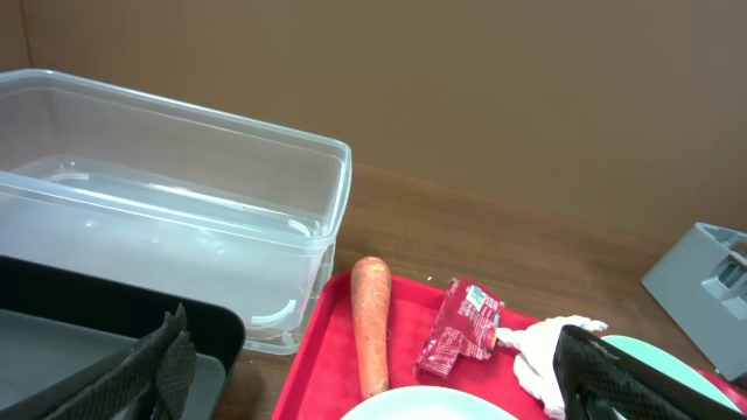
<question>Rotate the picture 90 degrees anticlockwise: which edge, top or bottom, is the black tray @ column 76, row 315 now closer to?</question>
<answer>bottom</answer>
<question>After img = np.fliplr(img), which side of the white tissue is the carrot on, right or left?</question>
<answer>right</answer>
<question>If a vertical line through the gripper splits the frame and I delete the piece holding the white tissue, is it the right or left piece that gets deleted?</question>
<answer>right</answer>
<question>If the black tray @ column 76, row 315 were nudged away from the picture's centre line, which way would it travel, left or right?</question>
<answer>left</answer>
